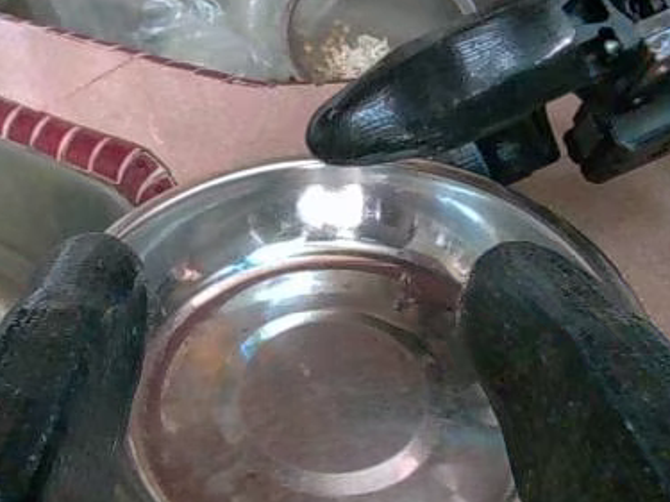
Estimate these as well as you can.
Measure the straight-line distance from pixel column 608, row 299 to the bowl at column 318, row 461.
Answer: 120 mm.
Which of the bowl at column 318, row 461 and pixel column 306, row 100 is at the front, depth-wise?
Answer: The bowl at column 318, row 461.
In three-dimensional space, how far apart are pixel column 90, row 74 and pixel column 449, row 383?
Answer: 244 mm.
I'm trying to figure out if pixel column 90, row 74 or pixel column 25, row 343 is closer to the camera. Which?
Answer: Pixel column 25, row 343.
So how far away from us is pixel column 134, row 16 in this picture?
Answer: 540 mm.
How far are pixel column 134, row 16 and pixel column 25, row 343 from each other?
Answer: 522 mm.
